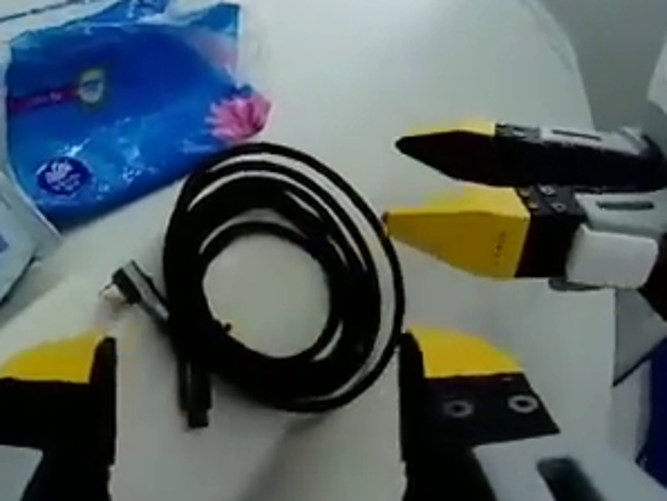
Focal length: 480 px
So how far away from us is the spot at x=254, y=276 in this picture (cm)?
19.9 cm, roughly.
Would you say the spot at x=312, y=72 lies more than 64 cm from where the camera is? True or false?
False
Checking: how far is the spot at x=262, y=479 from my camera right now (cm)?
It's 16.5 cm away.
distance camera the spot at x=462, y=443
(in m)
I'd say 0.081 m.
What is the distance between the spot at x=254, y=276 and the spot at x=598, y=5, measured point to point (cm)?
Somewhere around 195.8 cm.
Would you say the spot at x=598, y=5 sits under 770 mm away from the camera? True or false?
False
